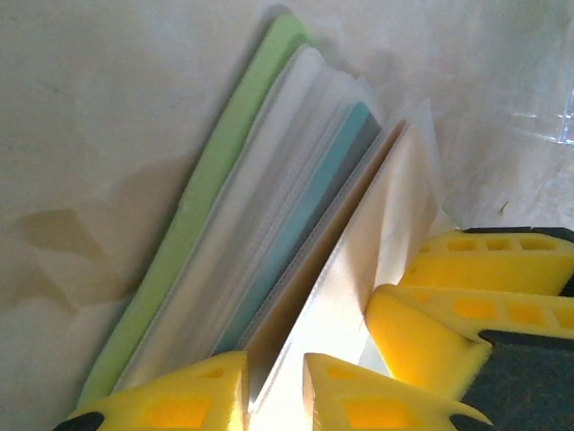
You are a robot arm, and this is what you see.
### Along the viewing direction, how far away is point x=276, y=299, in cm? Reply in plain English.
From the viewpoint of this photo, point x=276, y=299 is 9.9 centimeters away.

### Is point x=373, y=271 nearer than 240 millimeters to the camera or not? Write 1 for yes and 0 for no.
1

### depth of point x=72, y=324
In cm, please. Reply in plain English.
The camera sees point x=72, y=324 at a depth of 7.3 centimeters.

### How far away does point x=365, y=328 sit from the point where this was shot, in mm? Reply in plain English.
The camera sees point x=365, y=328 at a depth of 135 millimeters.

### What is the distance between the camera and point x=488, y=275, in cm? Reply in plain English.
The z-distance from the camera to point x=488, y=275 is 14.0 centimeters.

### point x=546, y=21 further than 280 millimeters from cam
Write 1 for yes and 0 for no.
0

